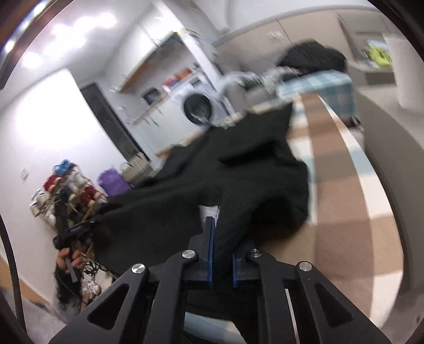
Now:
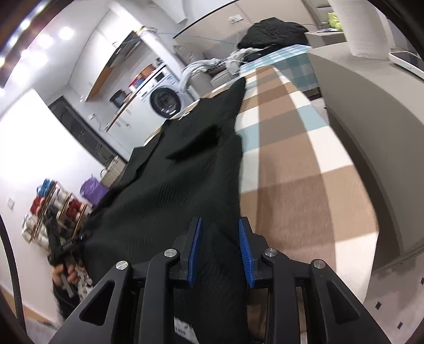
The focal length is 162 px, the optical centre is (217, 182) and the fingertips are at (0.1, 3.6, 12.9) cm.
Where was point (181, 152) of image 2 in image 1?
[233, 157]
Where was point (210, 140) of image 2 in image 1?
[264, 152]
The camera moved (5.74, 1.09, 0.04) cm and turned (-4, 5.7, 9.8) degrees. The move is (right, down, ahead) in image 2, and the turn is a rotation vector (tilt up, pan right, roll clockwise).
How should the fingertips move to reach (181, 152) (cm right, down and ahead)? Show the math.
Match in image 1: (233, 157)
Lens distortion: small
Without the rotation = (233, 157) rotated by (4, -5.7, -9.8) degrees = (212, 144)
Shift in x = 212 - 181 = 31 px
Pixels from centre = 212 - 217 = -5 px
Depth = (focal length * move right - pixels from centre * move ahead) / shift = (162 * 5.74 - (-5) * 0.04) / 31 = (929.88 - (-0.2)) / 31 = 930.08 / 31 = 30.0 cm
Right of the camera: about -6.9 cm
Down from the camera: about -5.7 cm
Offset = (right, down, depth) - fingertips = (-6.9, -5.7, 30.0) - (0.1, 3.6, 12.9) = (-7.0, -9.3, 17.1) cm
Between the fingers? no
